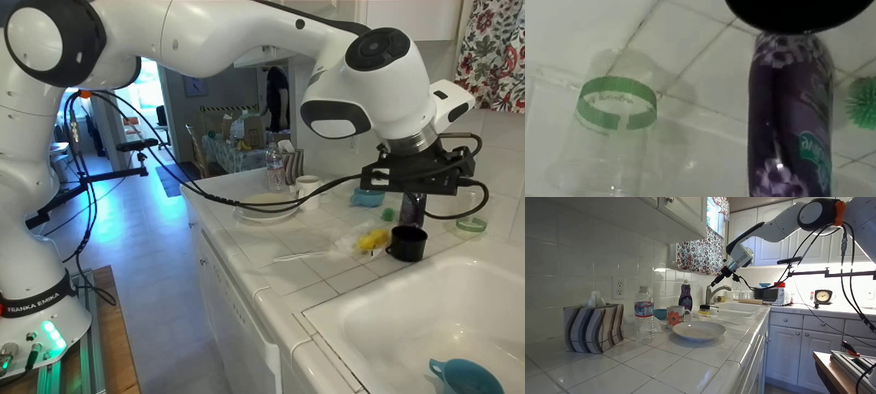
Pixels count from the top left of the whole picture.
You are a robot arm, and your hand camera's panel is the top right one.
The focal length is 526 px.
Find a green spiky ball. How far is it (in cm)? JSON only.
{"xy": [872, 103], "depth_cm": 40.0}
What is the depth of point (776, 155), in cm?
31.7
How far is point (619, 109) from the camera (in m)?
0.408
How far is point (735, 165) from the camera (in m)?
0.508
